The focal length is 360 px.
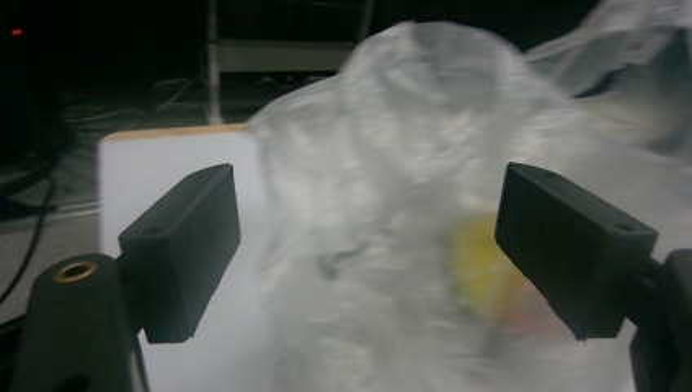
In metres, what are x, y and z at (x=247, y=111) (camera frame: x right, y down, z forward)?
(-0.529, -0.451, 1.891)

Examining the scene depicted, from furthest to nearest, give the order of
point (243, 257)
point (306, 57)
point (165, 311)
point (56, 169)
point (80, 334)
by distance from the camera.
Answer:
point (306, 57) > point (56, 169) > point (243, 257) > point (165, 311) > point (80, 334)

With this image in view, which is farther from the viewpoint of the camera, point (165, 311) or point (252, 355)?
point (252, 355)

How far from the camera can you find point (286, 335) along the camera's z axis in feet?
0.761

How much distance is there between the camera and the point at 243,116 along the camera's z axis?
184.0 centimetres

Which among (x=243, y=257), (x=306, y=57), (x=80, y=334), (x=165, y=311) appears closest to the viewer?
(x=80, y=334)

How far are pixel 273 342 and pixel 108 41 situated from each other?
1750 millimetres

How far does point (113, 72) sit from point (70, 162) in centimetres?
46.9

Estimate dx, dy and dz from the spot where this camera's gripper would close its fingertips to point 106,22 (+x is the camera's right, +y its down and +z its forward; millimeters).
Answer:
(-989, -712, 1336)

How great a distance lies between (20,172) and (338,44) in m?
1.478

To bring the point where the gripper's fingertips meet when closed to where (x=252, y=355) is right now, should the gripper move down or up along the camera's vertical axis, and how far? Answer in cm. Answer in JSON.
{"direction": "down", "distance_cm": 10.4}

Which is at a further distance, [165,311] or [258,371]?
[258,371]

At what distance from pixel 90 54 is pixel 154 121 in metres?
0.358

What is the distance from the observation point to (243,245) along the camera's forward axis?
11.45 inches

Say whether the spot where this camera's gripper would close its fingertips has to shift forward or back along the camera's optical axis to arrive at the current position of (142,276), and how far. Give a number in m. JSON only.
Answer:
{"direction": "back", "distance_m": 0.036}

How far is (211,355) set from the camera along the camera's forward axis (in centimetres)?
21.6

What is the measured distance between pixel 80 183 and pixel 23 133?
0.738 feet

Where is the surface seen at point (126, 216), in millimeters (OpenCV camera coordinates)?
(-182, 17, 292)

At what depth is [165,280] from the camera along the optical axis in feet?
0.237

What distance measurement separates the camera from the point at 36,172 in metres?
1.252

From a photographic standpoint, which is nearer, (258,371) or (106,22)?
(258,371)

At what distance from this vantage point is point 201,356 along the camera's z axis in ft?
0.700

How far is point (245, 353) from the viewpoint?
0.220 m

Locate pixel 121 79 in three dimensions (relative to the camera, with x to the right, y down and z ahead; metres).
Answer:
(-1.009, -0.526, 1.580)

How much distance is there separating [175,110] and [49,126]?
0.576 m

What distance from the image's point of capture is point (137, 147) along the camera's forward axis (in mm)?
370

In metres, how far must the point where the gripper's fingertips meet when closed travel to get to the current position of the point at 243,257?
0.200
